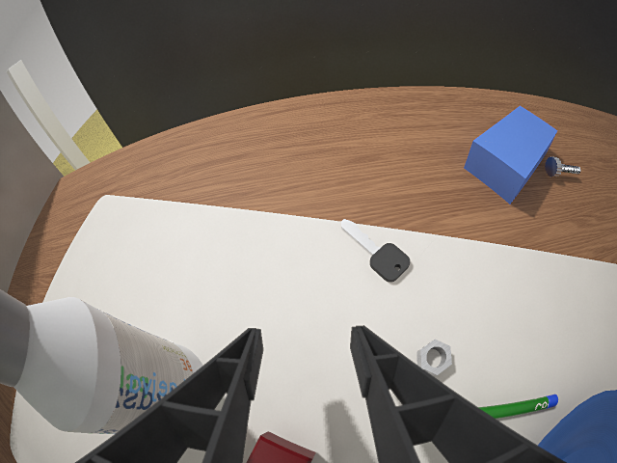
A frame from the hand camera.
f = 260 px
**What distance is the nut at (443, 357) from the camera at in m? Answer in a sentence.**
Along the camera's viewing axis, the nut at (443, 357) is 0.106 metres out.

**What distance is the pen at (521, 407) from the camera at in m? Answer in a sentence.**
Along the camera's viewing axis, the pen at (521, 407) is 0.077 metres out.

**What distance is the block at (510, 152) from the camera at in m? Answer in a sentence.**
Along the camera's viewing axis, the block at (510, 152) is 0.147 metres out.

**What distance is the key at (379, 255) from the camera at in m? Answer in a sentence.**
Along the camera's viewing axis, the key at (379, 255) is 0.145 metres out.

